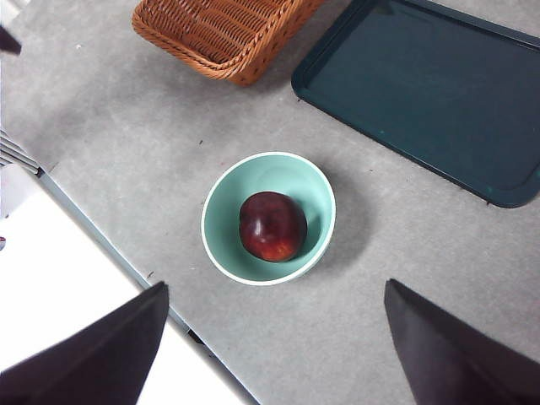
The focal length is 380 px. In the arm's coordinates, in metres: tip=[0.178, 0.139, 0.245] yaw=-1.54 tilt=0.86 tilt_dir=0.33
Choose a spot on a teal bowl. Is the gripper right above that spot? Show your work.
Teal bowl: at (289, 175)
Going straight down, the gripper lands at: (363, 348)
Gap right in the picture ≈ -0.052 m
Gap up in the picture ≈ 0.154 m
Picture right, in the arm's axes = (cos(yaw), sin(yaw)) = (cos(-1.54), sin(-1.54)) = (0.031, -1.000)
Picture up, in the arm's axes = (-sin(yaw), cos(yaw)) = (1.000, 0.031)
Move = gap right × picture right + gap up × picture up = -0.052 × (0.031, -1.000) + 0.154 × (1.000, 0.031) = (0.152, 0.057) m
Goal = tip + move = (0.178, 0.139) + (0.152, 0.057) = (0.330, 0.196) m
Length of the move = √(0.152² + 0.057²) = 0.162 m
Lined up (within 0.02 m)? 0.162 ≥ 0.02, so no
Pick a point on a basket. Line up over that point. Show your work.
Basket: at (229, 40)
Going straight down, the gripper lands at: (363, 348)
Gap right in the picture ≈ -0.129 m
Gap up in the picture ≈ 0.358 m
Picture right, in the arm's axes = (cos(yaw), sin(yaw)) = (cos(-1.54), sin(-1.54)) = (0.031, -1.000)
Picture up, in the arm's axes = (-sin(yaw), cos(yaw)) = (1.000, 0.031)
Move = gap right × picture right + gap up × picture up = -0.129 × (0.031, -1.000) + 0.358 × (1.000, 0.031) = (0.354, 0.140) m
Goal = tip + move = (0.178, 0.139) + (0.354, 0.140) = (0.532, 0.279) m
Length of the move = √(0.354² + 0.140²) = 0.381 m
Already lined up (within 0.02 m)? 0.381 ≥ 0.02, so no
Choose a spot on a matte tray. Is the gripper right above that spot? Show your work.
Matte tray: at (437, 82)
Going straight down, the gripper lands at: (363, 348)
Gap right in the picture ≈ 0.095 m
Gap up in the picture ≈ 0.243 m
Picture right, in the arm's axes = (cos(yaw), sin(yaw)) = (cos(-1.54), sin(-1.54)) = (0.031, -1.000)
Picture up, in the arm's axes = (-sin(yaw), cos(yaw)) = (1.000, 0.031)
Move = gap right × picture right + gap up × picture up = 0.095 × (0.031, -1.000) + 0.243 × (1.000, 0.031) = (0.246, -0.087) m
Goal = tip + move = (0.178, 0.139) + (0.246, -0.087) = (0.424, 0.052) m
Length of the move = √(0.246² + (-0.087)²) = 0.261 m
Lined up (within 0.02 m)? 0.261 ≥ 0.02, so no
